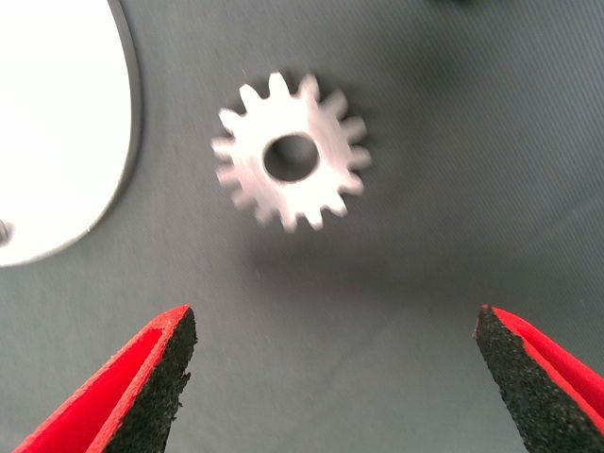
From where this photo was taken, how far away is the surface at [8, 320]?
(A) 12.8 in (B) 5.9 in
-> (B) 5.9 in
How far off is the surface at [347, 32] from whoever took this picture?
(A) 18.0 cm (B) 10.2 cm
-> (B) 10.2 cm
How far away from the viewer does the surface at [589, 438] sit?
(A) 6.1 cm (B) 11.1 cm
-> (A) 6.1 cm
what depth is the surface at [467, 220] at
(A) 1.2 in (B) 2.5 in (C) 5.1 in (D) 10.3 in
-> (C) 5.1 in
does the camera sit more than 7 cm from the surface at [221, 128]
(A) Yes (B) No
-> (A) Yes
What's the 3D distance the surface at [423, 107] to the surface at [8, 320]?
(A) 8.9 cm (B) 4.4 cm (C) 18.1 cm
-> (C) 18.1 cm
